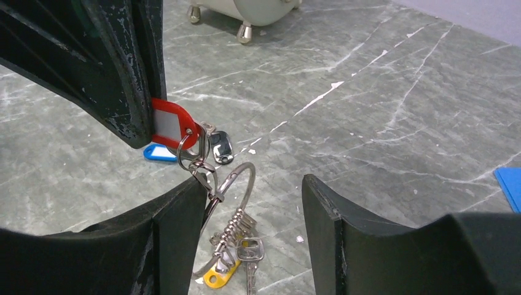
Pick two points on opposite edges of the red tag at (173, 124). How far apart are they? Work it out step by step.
Actual span ~ 1.9 cm
Opposite edges: (154, 121), (198, 130)
Apparent span = sqrt((198 - 154)**2 + (130 - 121)**2) = 45 px
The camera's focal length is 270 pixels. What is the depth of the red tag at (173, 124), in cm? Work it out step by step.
Depth = focal length * actual span / apparent span = 270 * 1.9 / 45 = 11.4 cm
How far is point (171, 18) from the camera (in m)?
0.512
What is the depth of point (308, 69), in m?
0.401
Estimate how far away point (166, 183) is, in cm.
28.6
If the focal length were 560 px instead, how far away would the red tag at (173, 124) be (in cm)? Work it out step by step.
Depth = focal length * actual span / apparent span = 560 * 1.9 / 45 = 23.6 cm
